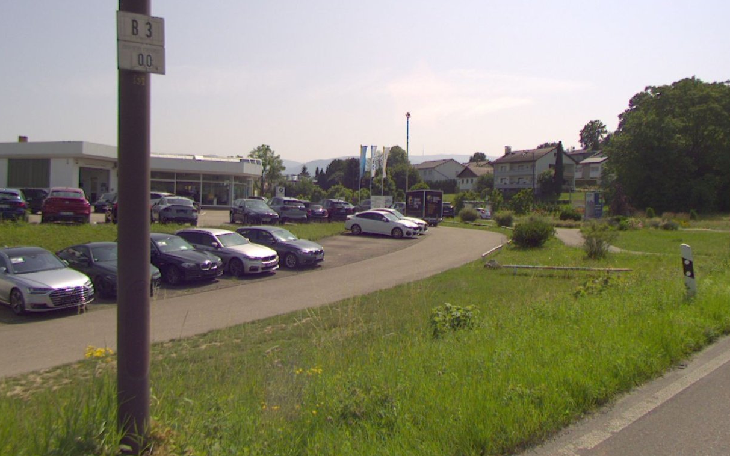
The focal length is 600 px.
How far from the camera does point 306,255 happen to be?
23.0 metres

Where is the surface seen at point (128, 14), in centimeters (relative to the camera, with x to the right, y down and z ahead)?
(-104, -91, 251)

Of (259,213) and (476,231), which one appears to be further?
(476,231)

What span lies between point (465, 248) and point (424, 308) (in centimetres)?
1475

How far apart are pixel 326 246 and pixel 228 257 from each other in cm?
844

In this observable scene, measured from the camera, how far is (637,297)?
357 inches

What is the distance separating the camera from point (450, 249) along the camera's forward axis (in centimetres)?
2880

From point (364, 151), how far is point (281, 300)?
54.6m

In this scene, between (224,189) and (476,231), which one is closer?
(476,231)

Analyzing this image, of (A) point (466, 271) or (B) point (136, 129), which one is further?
(A) point (466, 271)

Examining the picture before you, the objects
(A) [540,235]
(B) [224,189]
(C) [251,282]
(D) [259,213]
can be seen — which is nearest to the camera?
(C) [251,282]

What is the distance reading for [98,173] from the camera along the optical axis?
53277mm

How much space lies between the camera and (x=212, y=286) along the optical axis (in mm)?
19097

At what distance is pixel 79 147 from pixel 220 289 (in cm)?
3488

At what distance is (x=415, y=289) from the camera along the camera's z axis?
18112mm

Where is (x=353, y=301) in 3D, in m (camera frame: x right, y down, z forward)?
(-0.34, 1.92, 16.53)

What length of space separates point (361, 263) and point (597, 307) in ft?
53.8

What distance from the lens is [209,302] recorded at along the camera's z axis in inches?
647

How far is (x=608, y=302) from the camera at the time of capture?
8687 mm

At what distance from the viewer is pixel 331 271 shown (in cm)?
2252

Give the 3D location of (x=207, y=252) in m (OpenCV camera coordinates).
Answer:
(-5.38, 0.82, 20.04)

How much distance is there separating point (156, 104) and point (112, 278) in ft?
51.3

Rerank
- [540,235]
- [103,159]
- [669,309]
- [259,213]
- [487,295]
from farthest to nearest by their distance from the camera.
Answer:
[103,159] → [259,213] → [540,235] → [487,295] → [669,309]
